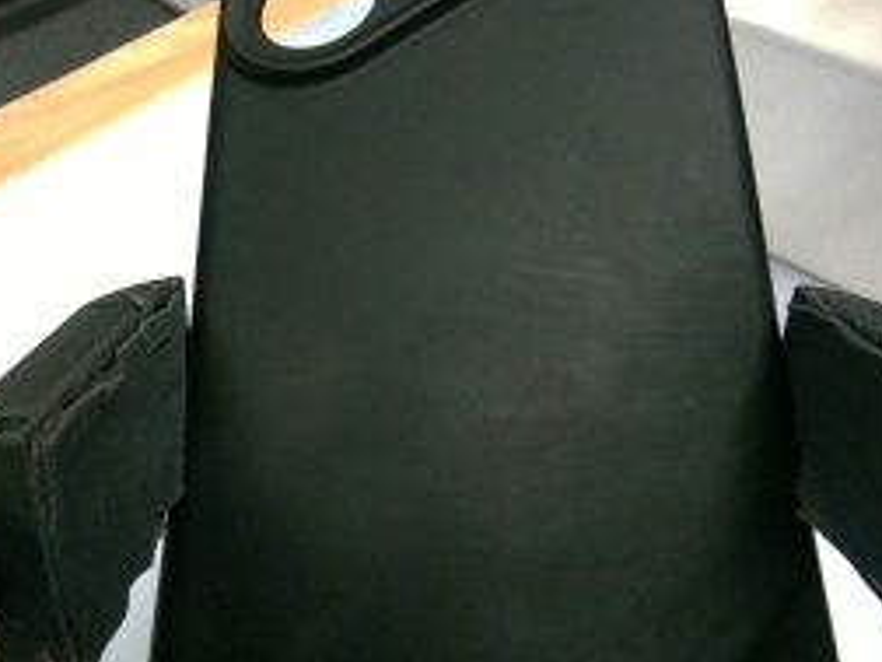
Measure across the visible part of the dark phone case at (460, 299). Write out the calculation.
Physical size ≈ 6.9 cm
Opposite edges: (197, 299), (768, 299)
Size in the image = 768 - 197 = 571 px
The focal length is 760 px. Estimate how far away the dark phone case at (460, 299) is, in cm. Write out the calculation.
Depth = focal length * physical size / size in the image = 760 * 6.9 / 571 = 9.2 cm
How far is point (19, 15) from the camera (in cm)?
172.8
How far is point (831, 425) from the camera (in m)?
0.081
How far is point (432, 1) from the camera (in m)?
0.100
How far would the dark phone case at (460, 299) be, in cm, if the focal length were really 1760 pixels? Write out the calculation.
Depth = focal length * physical size / size in the image = 1760 * 6.9 / 571 = 21.3 cm
